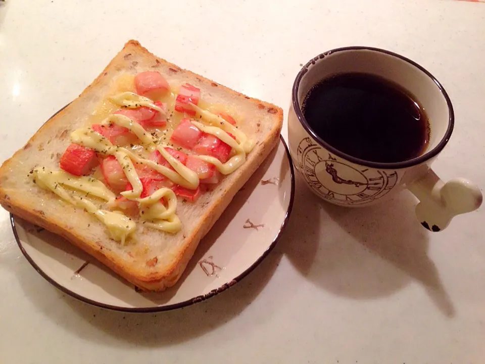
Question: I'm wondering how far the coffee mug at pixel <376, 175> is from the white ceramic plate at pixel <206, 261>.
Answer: 11.1 centimetres

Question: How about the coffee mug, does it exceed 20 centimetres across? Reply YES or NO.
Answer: NO

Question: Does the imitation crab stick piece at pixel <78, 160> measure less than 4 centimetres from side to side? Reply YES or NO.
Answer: YES

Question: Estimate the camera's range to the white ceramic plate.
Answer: 32.1 centimetres

